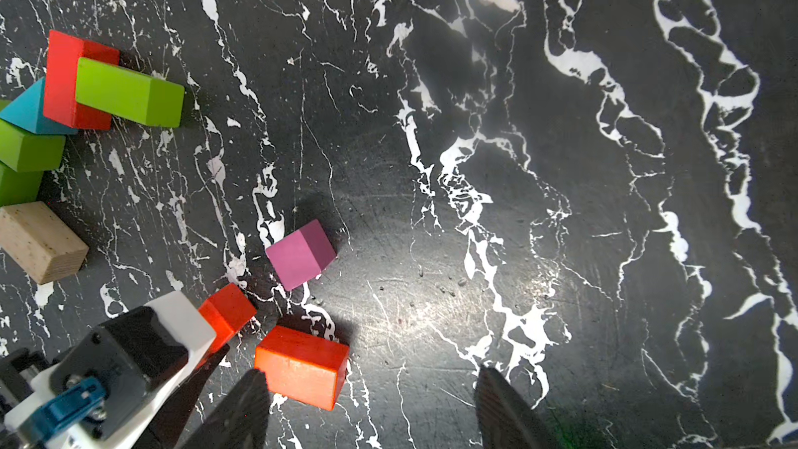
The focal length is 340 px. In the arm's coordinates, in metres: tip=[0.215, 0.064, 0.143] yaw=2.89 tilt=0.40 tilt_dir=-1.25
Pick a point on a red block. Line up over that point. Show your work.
Red block: pixel (67, 49)
Where the gripper would land: (429, 251)
Error right in the picture: about -0.248 m
Error up in the picture: about 0.125 m
Picture right, in the arm's axes = (cos(yaw), sin(yaw)) = (cos(2.89), sin(2.89)) = (-0.969, 0.249)
Picture up, in the arm's axes = (-sin(yaw), cos(yaw)) = (-0.249, -0.969)
Move = error right * picture right + error up * picture up = -0.248 * (-0.969, 0.249) + 0.125 * (-0.249, -0.969) = (0.209, -0.183) m
Target = tip + move = (0.215, 0.064) + (0.209, -0.183) = (0.424, -0.119) m
Length of the move = sqrt(0.209^2 + (-0.183)^2) = 0.278 m
Lined up before the move (within 0.02 m)? 0.278 >= 0.02, so no
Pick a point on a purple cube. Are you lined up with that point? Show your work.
Purple cube: pixel (303, 254)
Where the gripper would land: (429, 251)
Error right in the picture: about -0.076 m
Error up in the picture: about 0.001 m
Picture right, in the arm's axes = (cos(yaw), sin(yaw)) = (cos(2.89), sin(2.89)) = (-0.969, 0.249)
Picture up, in the arm's axes = (-sin(yaw), cos(yaw)) = (-0.249, -0.969)
Move = error right * picture right + error up * picture up = -0.076 * (-0.969, 0.249) + 0.001 * (-0.249, -0.969) = (0.073, -0.020) m
Target = tip + move = (0.215, 0.064) + (0.073, -0.020) = (0.288, 0.044) m
Length of the move = sqrt(0.073^2 + (-0.020)^2) = 0.076 m
Lined up (within 0.02 m)? 0.076 >= 0.02, so no
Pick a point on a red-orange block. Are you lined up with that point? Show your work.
Red-orange block: pixel (303, 362)
Where the gripper would land: (429, 251)
Error right in the picture: about -0.079 m
Error up in the picture: about -0.068 m
Picture right, in the arm's axes = (cos(yaw), sin(yaw)) = (cos(2.89), sin(2.89)) = (-0.969, 0.249)
Picture up, in the arm's axes = (-sin(yaw), cos(yaw)) = (-0.249, -0.969)
Move = error right * picture right + error up * picture up = -0.079 * (-0.969, 0.249) + (-0.068) * (-0.249, -0.969) = (0.093, 0.046) m
Target = tip + move = (0.215, 0.064) + (0.093, 0.046) = (0.308, 0.110) m
Length of the move = sqrt(0.093^2 + 0.046^2) = 0.104 m
Lined up (within 0.02 m)? 0.104 >= 0.02, so no
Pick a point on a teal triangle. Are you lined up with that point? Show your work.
Teal triangle: pixel (24, 111)
Where the gripper would land: (429, 251)
Error right in the picture: about -0.294 m
Error up in the picture: about 0.087 m
Picture right, in the arm's axes = (cos(yaw), sin(yaw)) = (cos(2.89), sin(2.89)) = (-0.969, 0.249)
Picture up, in the arm's axes = (-sin(yaw), cos(yaw)) = (-0.249, -0.969)
Move = error right * picture right + error up * picture up = -0.294 * (-0.969, 0.249) + 0.087 * (-0.249, -0.969) = (0.263, -0.158) m
Target = tip + move = (0.215, 0.064) + (0.263, -0.158) = (0.478, -0.094) m
Length of the move = sqrt(0.263^2 + (-0.158)^2) = 0.307 m
Lined up (within 0.02 m)? 0.307 >= 0.02, so no
